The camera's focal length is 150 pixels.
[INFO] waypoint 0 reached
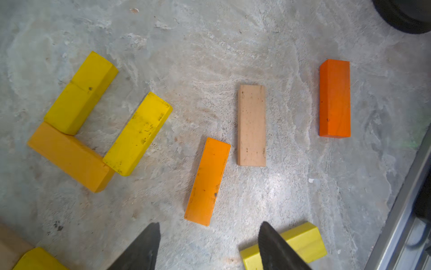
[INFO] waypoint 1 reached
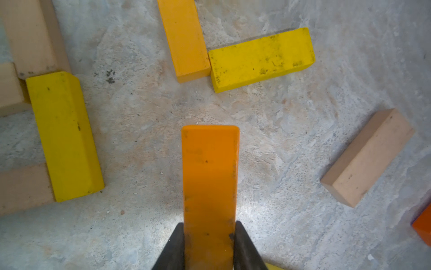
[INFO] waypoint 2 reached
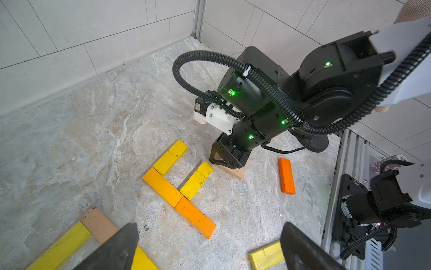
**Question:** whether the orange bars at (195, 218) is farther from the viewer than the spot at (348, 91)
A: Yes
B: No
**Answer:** A

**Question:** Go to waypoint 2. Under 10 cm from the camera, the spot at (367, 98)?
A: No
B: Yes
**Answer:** A

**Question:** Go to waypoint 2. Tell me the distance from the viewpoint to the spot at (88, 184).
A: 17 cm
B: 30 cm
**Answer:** B

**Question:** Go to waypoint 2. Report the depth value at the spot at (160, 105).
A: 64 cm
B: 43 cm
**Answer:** B

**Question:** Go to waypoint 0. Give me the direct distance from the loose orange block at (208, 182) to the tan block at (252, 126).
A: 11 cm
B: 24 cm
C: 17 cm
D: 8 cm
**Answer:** D

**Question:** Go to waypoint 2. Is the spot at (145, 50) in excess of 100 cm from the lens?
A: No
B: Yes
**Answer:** A

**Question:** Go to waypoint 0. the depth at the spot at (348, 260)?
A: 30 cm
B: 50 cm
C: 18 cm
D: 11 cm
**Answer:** C

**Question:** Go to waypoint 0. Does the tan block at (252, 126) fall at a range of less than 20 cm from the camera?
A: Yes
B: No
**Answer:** A

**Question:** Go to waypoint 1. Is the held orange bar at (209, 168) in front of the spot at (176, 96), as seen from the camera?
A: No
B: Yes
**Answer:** B

